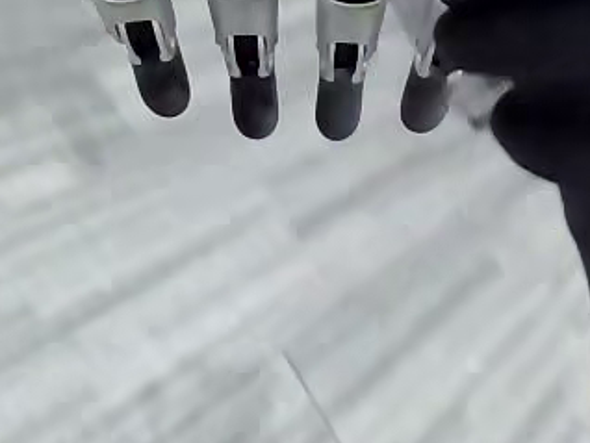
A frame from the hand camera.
Estimate the camera's range to the spot at pixel [448, 379].
A. 77 cm
B. 220 cm
C. 46 cm
D. 130 cm
Answer:
A
How far is the spot at pixel [247, 353] from the spot at pixel [128, 221]?
A. 29 cm
B. 13 cm
C. 9 cm
D. 20 cm
Answer:
D
If I'm looking through this camera, how far away is the spot at pixel [128, 221]?
A. 547 cm
B. 266 cm
C. 63 cm
D. 129 cm
Answer:
C
Quick one: depth of the spot at pixel [164, 243]?
A. 43 cm
B. 144 cm
C. 64 cm
D. 96 cm
Answer:
C
distance the spot at pixel [351, 421] and the spot at pixel [80, 416]
A. 30 cm
B. 15 cm
C. 62 cm
D. 7 cm
Answer:
A
